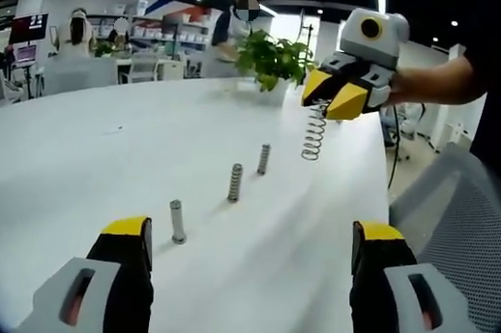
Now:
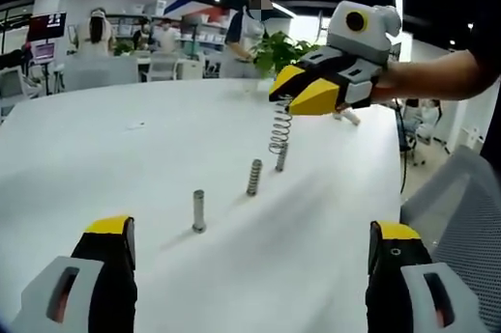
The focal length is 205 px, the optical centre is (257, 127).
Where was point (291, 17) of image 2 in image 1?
[272, 16]
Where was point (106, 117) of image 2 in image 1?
[86, 121]
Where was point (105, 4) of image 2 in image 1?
[87, 4]
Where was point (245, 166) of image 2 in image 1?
[227, 171]
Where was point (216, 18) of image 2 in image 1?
[197, 18]
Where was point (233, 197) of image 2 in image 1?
[215, 203]
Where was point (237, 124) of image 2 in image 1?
[217, 125]
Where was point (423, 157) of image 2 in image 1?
[407, 153]
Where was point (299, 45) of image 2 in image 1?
[280, 44]
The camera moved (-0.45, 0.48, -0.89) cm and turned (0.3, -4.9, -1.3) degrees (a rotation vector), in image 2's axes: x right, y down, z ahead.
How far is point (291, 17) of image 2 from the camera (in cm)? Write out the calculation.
Match in image 1: (272, 16)
Lens distortion: too large to triangulate
Depth by eye ≈ 486.3 cm
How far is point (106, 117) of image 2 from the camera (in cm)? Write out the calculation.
Match in image 1: (86, 121)
Lens distortion: too large to triangulate
Depth by eye ≈ 47.7 cm
